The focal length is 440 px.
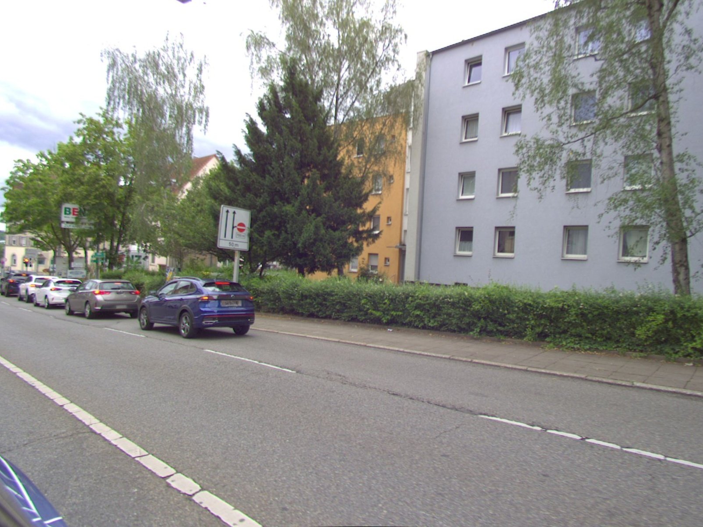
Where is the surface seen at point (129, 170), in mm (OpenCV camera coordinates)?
(-16716, -6856, 33668)

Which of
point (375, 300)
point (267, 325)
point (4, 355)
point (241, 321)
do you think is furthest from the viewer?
point (267, 325)

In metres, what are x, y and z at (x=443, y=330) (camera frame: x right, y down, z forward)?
(2.43, 1.72, 11.48)

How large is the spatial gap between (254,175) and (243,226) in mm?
2263

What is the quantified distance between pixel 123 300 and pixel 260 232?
18.3 ft

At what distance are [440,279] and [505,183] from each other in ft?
18.2

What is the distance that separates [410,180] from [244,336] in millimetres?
19723

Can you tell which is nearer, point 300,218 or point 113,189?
point 300,218

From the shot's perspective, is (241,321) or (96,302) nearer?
(241,321)

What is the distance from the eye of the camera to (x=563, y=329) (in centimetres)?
948

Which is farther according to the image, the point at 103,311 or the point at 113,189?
the point at 113,189

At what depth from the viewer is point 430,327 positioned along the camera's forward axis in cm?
1163

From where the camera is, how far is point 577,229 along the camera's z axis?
18206 millimetres

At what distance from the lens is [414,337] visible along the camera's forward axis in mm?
11721

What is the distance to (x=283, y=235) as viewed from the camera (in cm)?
1942

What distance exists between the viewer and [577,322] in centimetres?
910

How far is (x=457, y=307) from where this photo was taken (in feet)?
36.1

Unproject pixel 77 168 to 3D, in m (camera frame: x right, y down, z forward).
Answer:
(-19.86, -6.71, 32.43)

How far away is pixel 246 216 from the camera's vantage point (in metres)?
17.7

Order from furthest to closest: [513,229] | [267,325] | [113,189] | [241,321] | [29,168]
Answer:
[29,168]
[113,189]
[513,229]
[267,325]
[241,321]

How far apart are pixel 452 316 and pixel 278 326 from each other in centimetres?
607

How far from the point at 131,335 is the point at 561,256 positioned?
1629 centimetres

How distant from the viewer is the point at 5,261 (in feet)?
252
